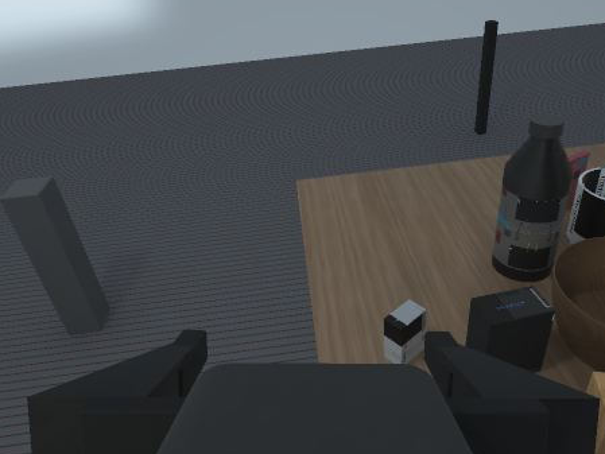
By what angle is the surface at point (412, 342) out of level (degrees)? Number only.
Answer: 90
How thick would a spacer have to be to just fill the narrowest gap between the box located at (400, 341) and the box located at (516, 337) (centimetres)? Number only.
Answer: 3.6
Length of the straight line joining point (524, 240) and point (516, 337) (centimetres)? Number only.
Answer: 13.6
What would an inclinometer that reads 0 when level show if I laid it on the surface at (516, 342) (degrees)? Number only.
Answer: 90
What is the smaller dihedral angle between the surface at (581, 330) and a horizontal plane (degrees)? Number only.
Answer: 80
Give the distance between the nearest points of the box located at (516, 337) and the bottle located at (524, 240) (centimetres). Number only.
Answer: 9.2
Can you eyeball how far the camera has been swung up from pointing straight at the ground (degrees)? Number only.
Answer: 57
